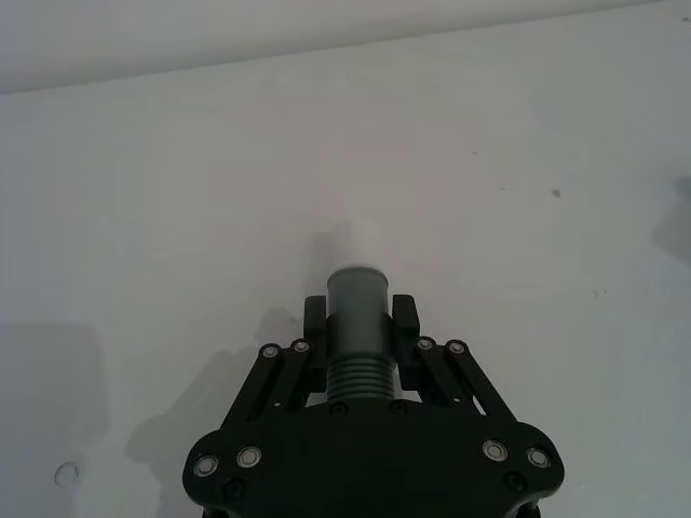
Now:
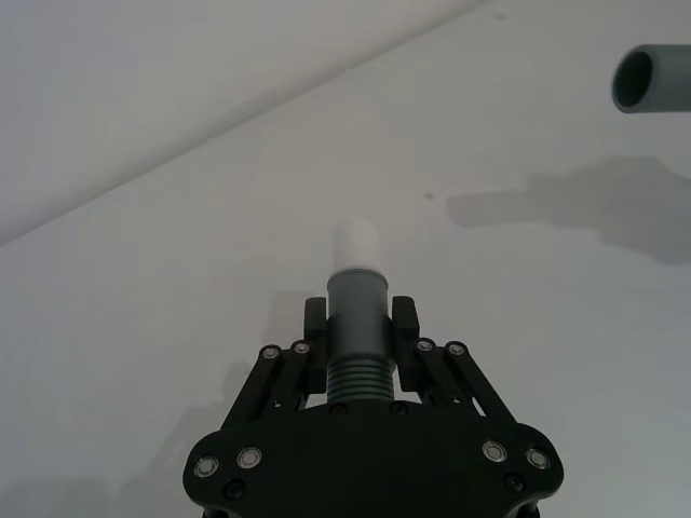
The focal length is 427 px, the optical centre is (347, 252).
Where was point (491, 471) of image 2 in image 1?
on the gripper
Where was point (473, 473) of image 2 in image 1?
on the gripper
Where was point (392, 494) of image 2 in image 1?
on the gripper
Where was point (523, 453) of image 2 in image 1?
on the gripper
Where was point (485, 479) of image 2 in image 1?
on the gripper
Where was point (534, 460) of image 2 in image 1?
on the gripper
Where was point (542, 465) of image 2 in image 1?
on the gripper
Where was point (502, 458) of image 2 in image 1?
on the gripper
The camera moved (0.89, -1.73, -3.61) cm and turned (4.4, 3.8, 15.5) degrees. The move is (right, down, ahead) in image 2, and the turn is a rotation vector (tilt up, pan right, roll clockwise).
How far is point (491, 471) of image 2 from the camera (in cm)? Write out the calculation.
Match in image 1: it moves with the camera, so can't triangulate
Depth by eye: about 9.3 cm
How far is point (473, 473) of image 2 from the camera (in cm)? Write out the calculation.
Match in image 1: it moves with the camera, so can't triangulate
Depth by eye: about 9.3 cm
